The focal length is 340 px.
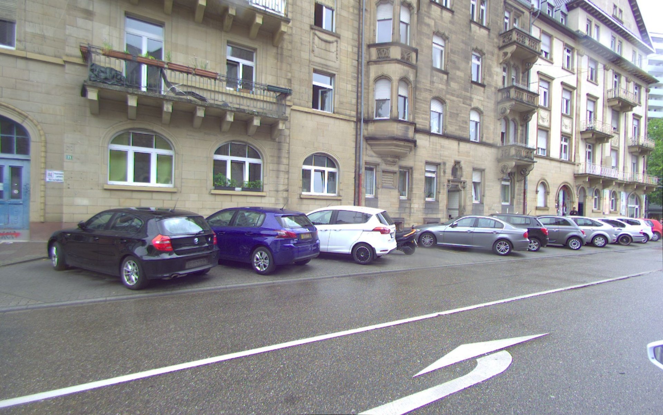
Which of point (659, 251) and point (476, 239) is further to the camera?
point (659, 251)

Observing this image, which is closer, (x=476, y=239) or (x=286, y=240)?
(x=286, y=240)

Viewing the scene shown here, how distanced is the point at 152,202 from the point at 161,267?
6554mm

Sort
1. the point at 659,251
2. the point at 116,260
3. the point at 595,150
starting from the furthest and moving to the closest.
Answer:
the point at 595,150
the point at 659,251
the point at 116,260

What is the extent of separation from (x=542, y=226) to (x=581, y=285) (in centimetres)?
828

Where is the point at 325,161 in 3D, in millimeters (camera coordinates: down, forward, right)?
(-2291, 16712, -397)

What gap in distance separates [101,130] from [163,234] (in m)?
7.03

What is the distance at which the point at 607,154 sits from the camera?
32897mm

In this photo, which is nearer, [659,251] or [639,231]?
[659,251]

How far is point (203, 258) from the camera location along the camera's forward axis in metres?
6.77

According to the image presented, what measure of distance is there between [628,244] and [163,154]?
23219mm

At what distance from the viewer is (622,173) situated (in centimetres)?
3316

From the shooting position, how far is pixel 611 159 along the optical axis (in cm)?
3327

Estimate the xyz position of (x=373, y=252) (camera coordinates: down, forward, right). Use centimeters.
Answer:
(115, 951, 110)

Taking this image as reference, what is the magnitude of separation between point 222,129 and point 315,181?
4814mm

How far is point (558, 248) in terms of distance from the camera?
15186 millimetres

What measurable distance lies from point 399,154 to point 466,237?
21.2 feet

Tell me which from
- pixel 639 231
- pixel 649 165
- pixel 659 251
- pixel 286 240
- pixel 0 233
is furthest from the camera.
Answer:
pixel 649 165

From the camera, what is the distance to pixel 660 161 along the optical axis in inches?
2587

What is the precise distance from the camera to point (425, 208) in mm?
19473

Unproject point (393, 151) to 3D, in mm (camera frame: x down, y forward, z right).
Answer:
(-2856, 17303, 3016)

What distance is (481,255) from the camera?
39.1 ft

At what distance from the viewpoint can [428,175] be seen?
20609 millimetres
